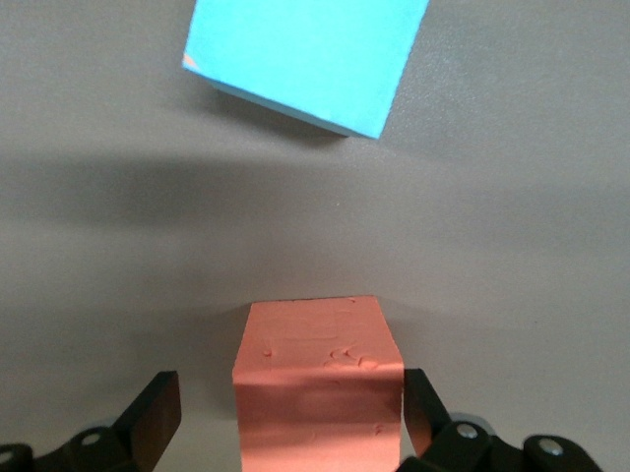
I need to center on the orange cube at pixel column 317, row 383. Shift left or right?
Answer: right
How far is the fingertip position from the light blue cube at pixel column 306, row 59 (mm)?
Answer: approximately 124 mm
